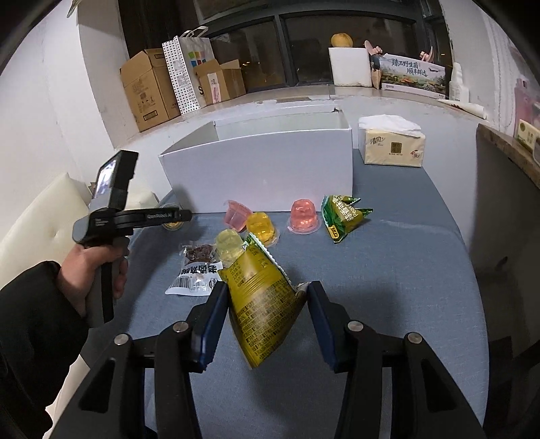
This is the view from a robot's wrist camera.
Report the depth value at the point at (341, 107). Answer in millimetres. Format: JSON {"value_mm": 432}
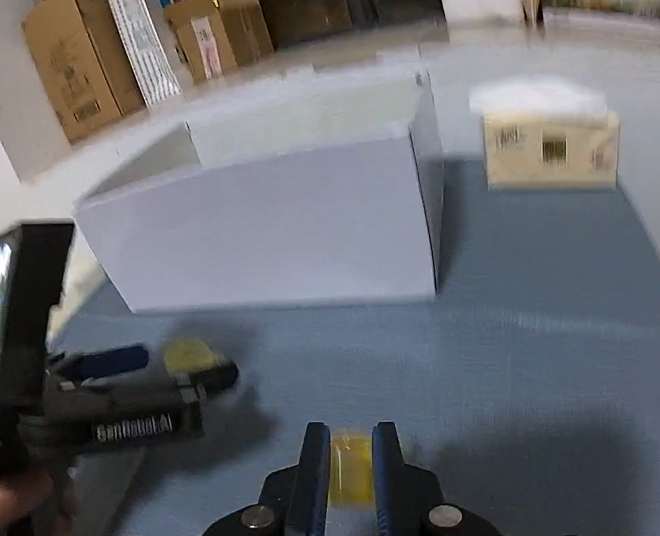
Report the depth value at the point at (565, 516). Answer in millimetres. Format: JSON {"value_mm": 139}
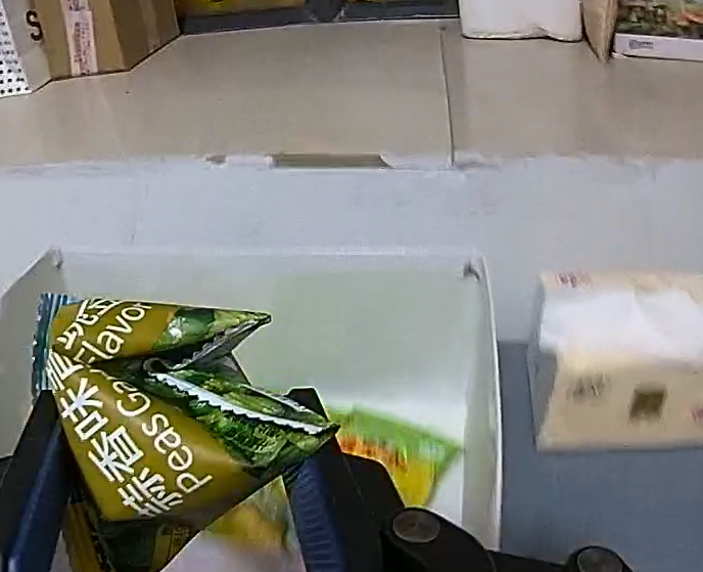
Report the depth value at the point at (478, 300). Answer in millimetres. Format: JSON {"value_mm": 367}
